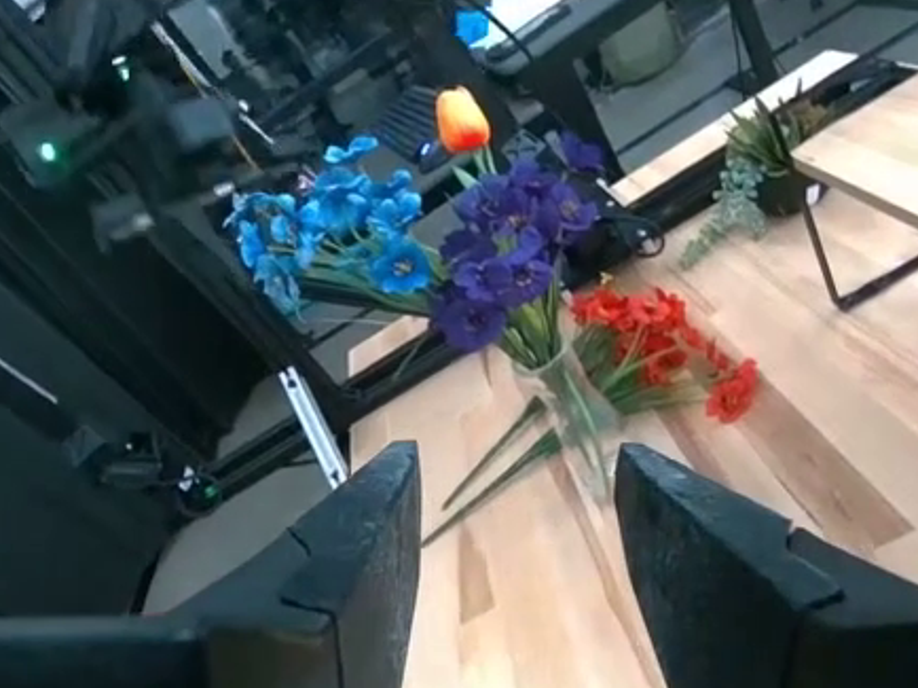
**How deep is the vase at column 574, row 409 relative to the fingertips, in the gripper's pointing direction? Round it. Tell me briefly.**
0.36 m forward.

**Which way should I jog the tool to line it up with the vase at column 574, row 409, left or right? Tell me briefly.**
Right, as far as I can tell.

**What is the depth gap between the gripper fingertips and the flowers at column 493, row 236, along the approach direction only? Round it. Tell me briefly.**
Around 0.27 m to go.

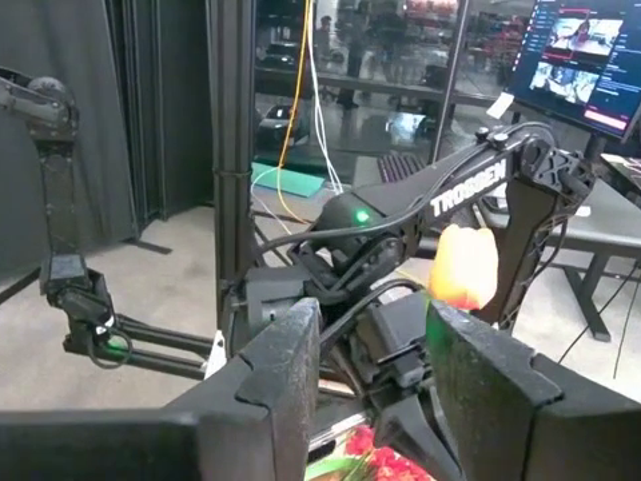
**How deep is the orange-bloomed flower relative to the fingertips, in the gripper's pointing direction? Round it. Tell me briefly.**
0.12 m forward.

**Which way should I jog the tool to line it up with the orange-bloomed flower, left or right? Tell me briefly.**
Right, as far as I can tell.

